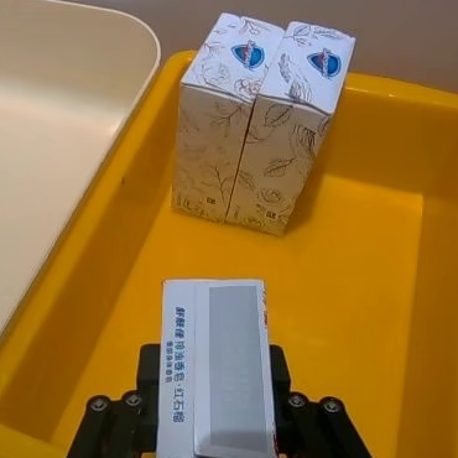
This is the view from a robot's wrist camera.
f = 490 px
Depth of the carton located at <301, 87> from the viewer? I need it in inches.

8.5

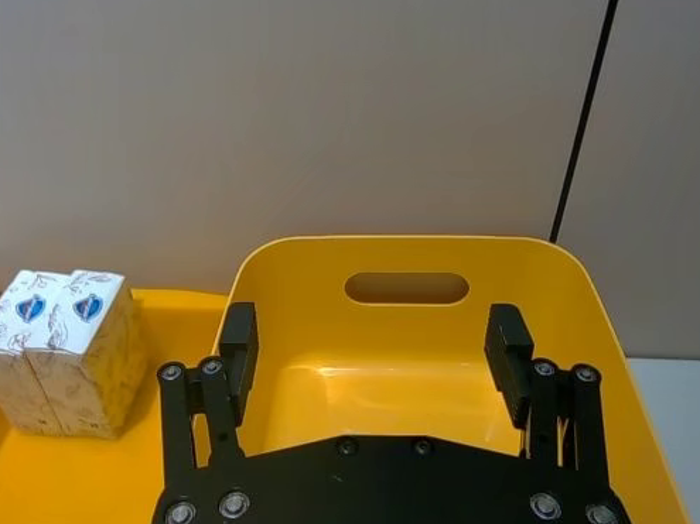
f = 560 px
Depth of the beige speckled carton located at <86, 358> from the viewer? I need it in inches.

12.2

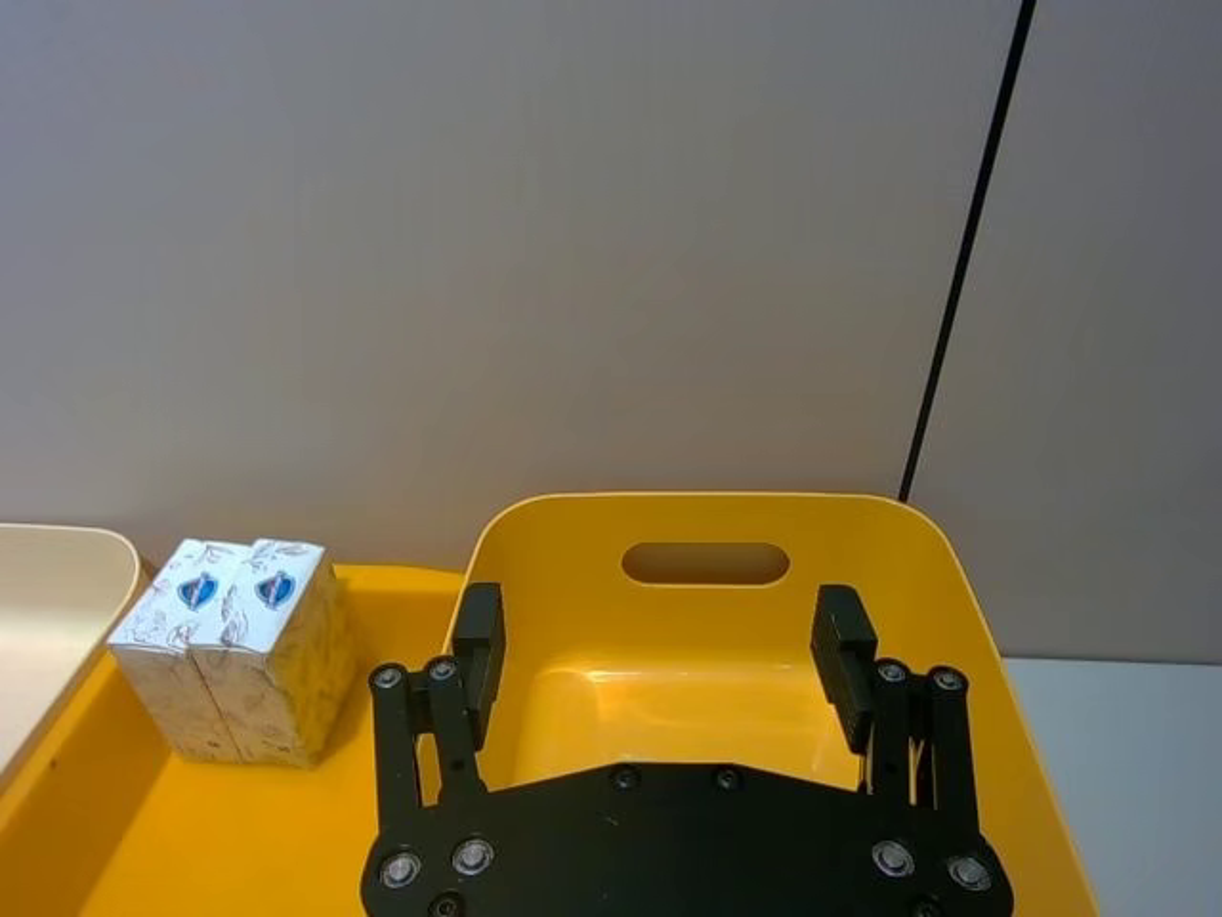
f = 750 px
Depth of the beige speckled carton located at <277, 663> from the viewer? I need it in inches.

12.4

